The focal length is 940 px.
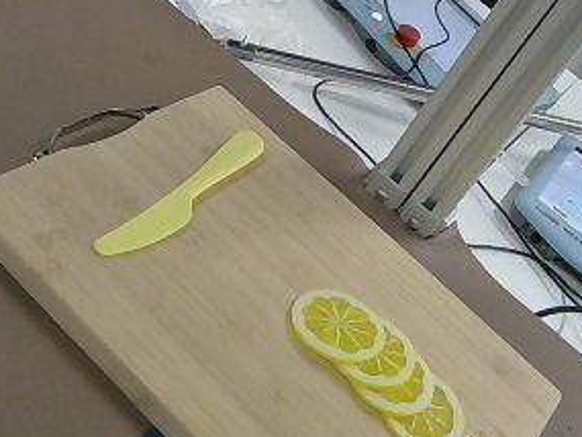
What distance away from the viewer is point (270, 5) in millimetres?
1041

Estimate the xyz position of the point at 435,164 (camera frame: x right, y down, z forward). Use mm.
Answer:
(105, -39, 679)

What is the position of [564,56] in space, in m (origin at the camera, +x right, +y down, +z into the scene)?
(0.177, -0.105, 0.598)

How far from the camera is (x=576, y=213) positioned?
100.1 cm

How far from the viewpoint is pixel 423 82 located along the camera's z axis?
1048mm

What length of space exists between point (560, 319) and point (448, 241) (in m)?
0.232

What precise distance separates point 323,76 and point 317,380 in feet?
1.594

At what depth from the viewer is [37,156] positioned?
585 mm

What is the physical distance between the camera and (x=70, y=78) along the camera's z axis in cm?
66.4

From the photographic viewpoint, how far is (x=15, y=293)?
20.58 inches

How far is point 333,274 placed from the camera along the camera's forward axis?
619mm

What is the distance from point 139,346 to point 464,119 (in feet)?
0.915

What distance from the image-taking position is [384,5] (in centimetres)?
108.7

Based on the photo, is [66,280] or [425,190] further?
[425,190]

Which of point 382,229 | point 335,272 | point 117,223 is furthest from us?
point 382,229

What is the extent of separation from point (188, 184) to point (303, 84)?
40.1cm

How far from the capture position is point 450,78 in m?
0.647

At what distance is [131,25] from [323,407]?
0.353m

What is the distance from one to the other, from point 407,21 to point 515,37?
538mm

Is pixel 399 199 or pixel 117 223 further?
pixel 399 199

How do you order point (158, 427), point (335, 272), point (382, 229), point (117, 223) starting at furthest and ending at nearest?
point (382, 229) → point (335, 272) → point (117, 223) → point (158, 427)

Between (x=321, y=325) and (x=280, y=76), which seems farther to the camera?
(x=280, y=76)

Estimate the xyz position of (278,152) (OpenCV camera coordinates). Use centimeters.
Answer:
(-0.9, -4.8, 68.0)
